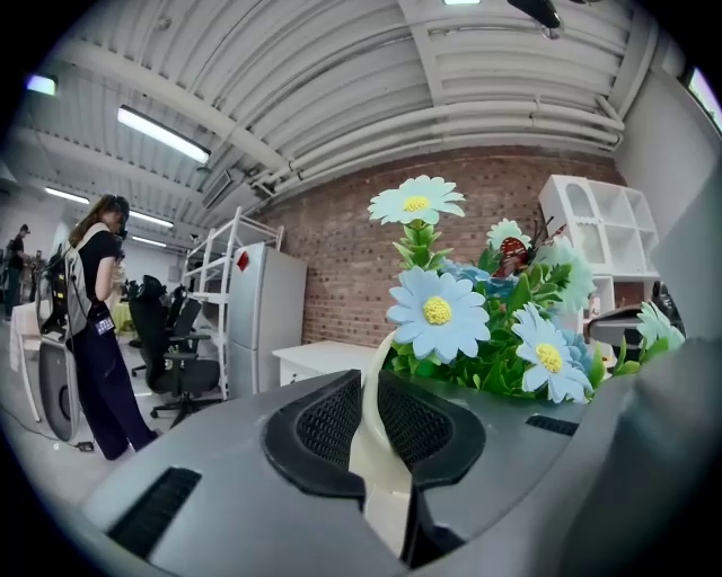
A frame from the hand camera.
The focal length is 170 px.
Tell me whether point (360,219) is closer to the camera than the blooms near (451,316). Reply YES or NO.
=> NO
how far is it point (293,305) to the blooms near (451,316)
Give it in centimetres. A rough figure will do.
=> About 161 centimetres, straight-line.
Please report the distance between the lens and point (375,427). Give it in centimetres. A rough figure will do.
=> 9 centimetres, roughly.
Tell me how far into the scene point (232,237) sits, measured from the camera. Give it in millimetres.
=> I'd estimate 1426 millimetres.
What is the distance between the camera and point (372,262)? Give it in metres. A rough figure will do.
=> It's roughly 1.45 metres from the lens.
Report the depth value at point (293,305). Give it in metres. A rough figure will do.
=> Point (293,305) sits about 1.53 metres away.
